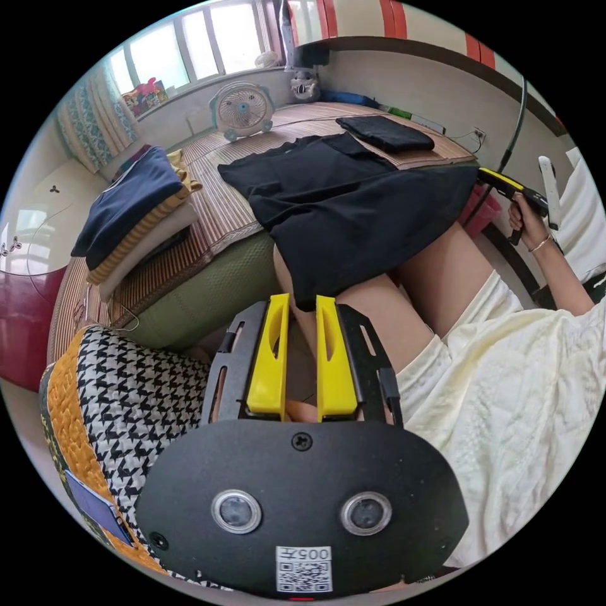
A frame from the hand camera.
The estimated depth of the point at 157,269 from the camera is 15.4 in.
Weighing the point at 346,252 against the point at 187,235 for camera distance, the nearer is the point at 346,252.
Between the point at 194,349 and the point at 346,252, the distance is 23.3 in.
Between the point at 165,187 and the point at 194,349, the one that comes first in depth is the point at 165,187.
